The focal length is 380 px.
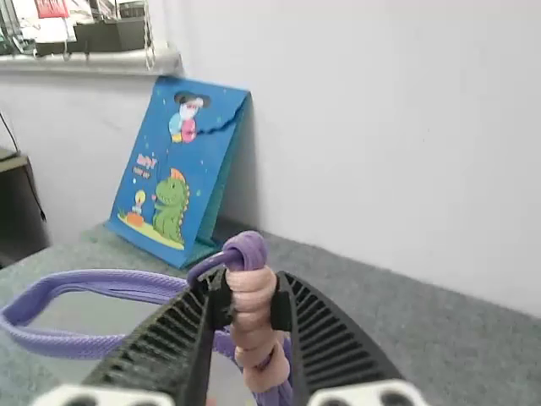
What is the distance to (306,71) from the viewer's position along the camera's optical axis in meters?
0.483

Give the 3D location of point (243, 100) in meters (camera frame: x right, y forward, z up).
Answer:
(-0.049, 0.541, 0.146)

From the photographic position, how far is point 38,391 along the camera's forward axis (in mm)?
375

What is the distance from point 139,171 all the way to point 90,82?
0.292m

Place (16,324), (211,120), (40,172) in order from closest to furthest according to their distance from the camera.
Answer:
(16,324)
(211,120)
(40,172)

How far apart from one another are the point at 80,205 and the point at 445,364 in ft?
3.123

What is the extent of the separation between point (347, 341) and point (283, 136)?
46.6 centimetres

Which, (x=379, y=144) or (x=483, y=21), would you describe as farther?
(x=379, y=144)

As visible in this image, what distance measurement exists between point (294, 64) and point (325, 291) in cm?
29.2

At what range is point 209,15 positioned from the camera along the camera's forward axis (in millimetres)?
540

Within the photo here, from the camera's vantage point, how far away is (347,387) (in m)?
0.077

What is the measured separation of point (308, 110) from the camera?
50.1 centimetres

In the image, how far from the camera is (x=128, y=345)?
0.087 m

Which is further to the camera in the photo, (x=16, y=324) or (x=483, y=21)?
(x=483, y=21)

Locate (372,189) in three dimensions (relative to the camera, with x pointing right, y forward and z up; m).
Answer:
(0.121, 0.490, 0.019)

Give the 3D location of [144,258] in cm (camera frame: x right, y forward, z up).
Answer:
(-20.4, 57.8, -8.3)

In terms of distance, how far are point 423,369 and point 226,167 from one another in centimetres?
35.1

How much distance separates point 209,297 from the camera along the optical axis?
113 mm

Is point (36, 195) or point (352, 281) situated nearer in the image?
point (352, 281)

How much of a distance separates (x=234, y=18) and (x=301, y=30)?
4.26 inches

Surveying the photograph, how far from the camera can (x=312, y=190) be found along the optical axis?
0.546 m

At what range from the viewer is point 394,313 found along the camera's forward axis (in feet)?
1.456

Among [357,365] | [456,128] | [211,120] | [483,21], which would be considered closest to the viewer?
[357,365]
